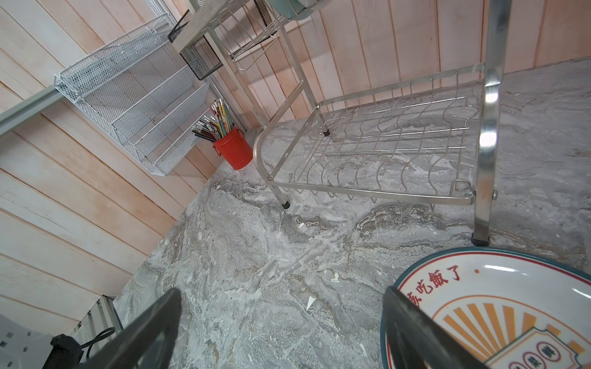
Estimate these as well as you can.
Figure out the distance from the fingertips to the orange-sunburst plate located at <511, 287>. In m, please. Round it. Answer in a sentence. Distance is 0.26 metres.
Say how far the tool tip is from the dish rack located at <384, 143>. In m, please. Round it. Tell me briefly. Roughly 0.42 metres.
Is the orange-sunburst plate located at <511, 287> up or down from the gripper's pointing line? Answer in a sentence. Shift down.
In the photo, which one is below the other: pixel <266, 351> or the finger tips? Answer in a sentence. In the photo, pixel <266, 351> is below the finger tips.
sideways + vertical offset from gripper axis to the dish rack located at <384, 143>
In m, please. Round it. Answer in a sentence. Move 0.22 metres right and 0.04 metres down.
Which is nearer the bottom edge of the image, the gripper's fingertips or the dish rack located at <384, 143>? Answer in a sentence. The gripper's fingertips are closer to the bottom edge than the dish rack located at <384, 143>.
